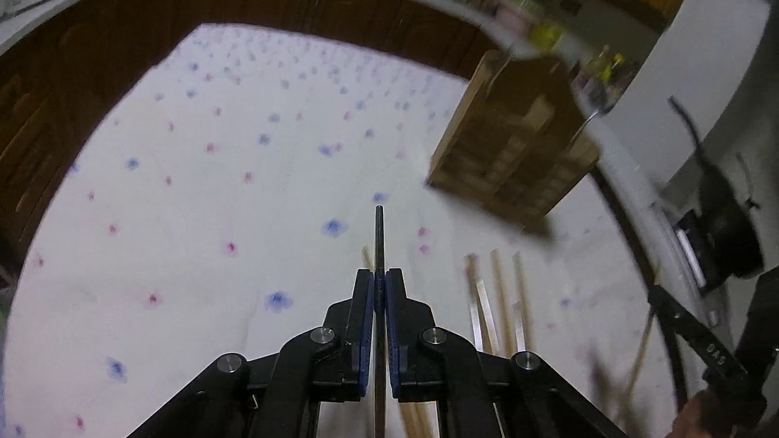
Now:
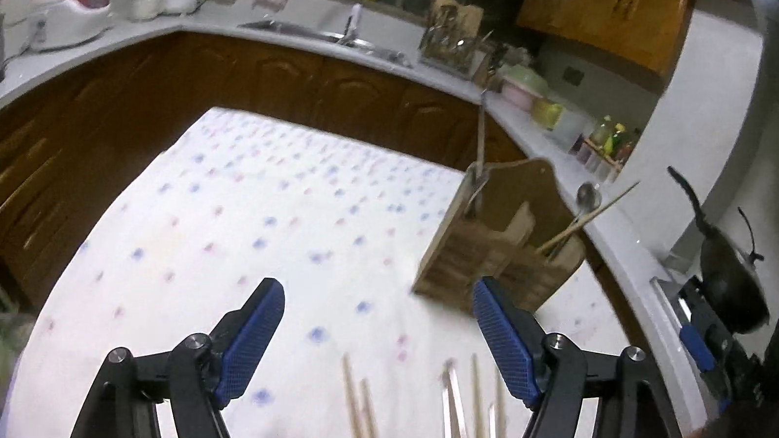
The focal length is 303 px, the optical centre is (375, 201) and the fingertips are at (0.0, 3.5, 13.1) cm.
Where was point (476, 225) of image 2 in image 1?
[497, 108]
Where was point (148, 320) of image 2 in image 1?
[146, 231]
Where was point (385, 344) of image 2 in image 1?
[405, 235]
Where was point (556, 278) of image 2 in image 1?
[572, 174]
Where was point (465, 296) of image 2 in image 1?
[482, 189]
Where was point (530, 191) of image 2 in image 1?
[545, 85]
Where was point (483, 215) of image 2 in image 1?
[503, 99]
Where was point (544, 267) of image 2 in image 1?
[563, 159]
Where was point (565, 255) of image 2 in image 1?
[583, 149]
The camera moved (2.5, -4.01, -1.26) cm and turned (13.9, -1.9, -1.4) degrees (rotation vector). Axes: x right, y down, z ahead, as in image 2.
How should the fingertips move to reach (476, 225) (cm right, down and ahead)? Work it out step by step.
Same point in image 1: (497, 108)
Lens distortion: too large to triangulate
Depth by eye ≈ 26.5 cm
Right of the camera ≈ 9.2 cm
Down from the camera ≈ 2.2 cm
From the fingertips = (right, down, depth) - fingertips = (9.2, 2.2, 26.5) - (0.0, 3.5, 13.1) = (9.2, -1.3, 13.4) cm
If I closed now, would that point be between the fingertips? no
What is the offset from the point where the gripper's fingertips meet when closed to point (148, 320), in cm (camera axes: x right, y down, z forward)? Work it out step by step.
Same point in image 1: (146, 231)
Lens distortion: too large to triangulate
Depth by eye ≈ 19.2 cm
Right of the camera ≈ -19.7 cm
Down from the camera ≈ 10.3 cm
From the fingertips = (right, down, depth) - fingertips = (-19.7, 10.3, 19.2) - (0.0, 3.5, 13.1) = (-19.7, 6.8, 6.1) cm
If I closed now, would that point be between the fingertips? no
